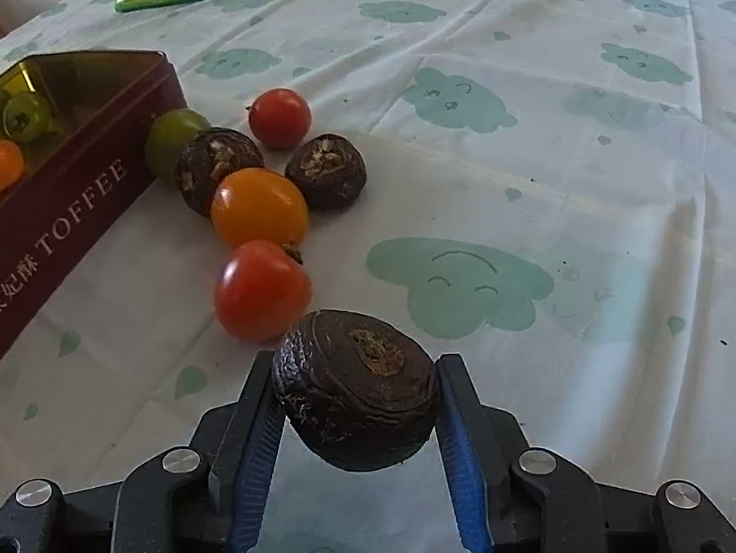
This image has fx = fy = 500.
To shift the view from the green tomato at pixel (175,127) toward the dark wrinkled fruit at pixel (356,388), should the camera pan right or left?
right
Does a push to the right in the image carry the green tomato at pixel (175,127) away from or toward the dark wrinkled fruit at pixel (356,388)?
toward
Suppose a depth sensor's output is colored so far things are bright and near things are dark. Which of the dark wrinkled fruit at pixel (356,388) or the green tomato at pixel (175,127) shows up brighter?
the green tomato
